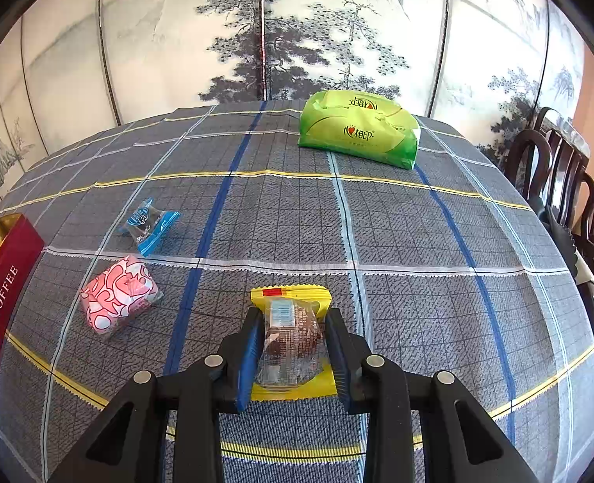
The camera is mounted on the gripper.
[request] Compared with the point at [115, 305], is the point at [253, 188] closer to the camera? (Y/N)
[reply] N
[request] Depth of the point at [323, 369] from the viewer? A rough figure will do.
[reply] The depth is 4 inches.
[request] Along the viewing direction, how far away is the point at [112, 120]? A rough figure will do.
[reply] Somewhere near 21 inches.
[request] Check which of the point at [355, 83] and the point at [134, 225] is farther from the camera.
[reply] The point at [355, 83] is the farther one.
